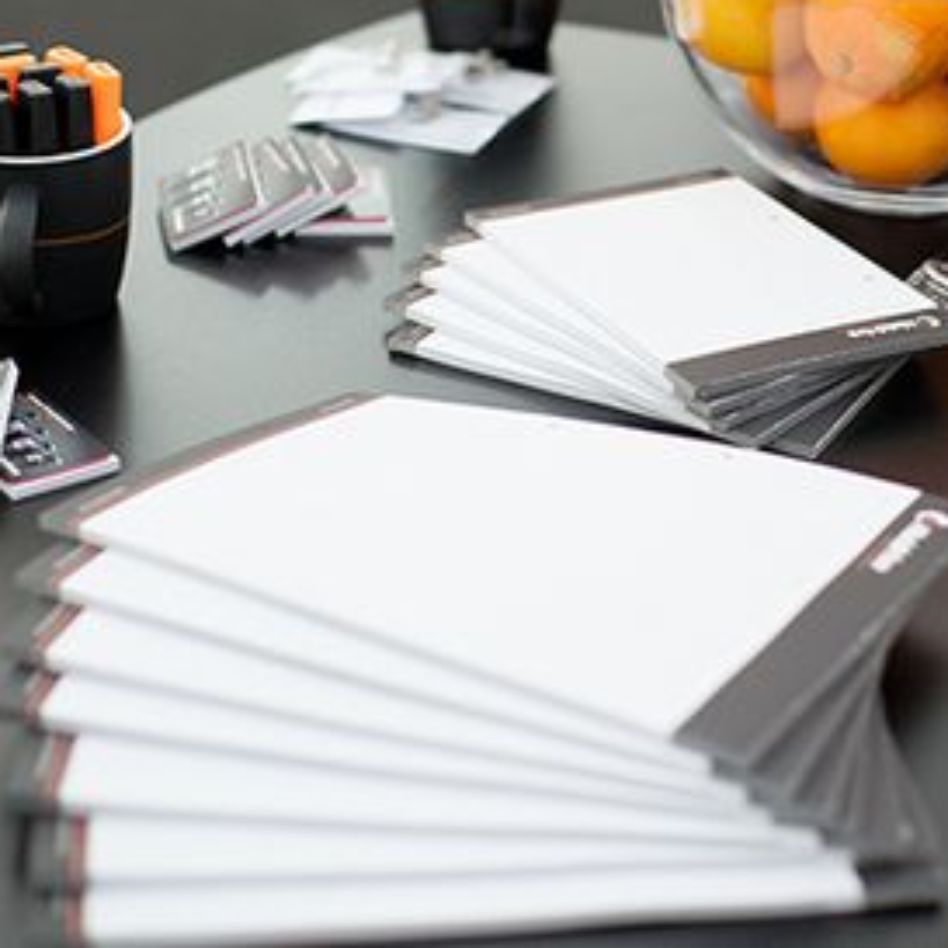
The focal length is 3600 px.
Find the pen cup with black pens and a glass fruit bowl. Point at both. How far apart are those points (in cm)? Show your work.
Pen cup with black pens: pixel (32, 185), depth ≈ 154.5 cm
Glass fruit bowl: pixel (897, 67), depth ≈ 160.6 cm
Offset across the image ≈ 38.2 cm
Depth offset = 160.6 - 154.5 = 6.1 cm
Distance = √(offset across the image² + depth offset²) = √(38.2² + 6.1²) = 38.7 cm
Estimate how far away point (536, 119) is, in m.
1.826
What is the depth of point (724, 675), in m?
1.273
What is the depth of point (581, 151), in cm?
178.3
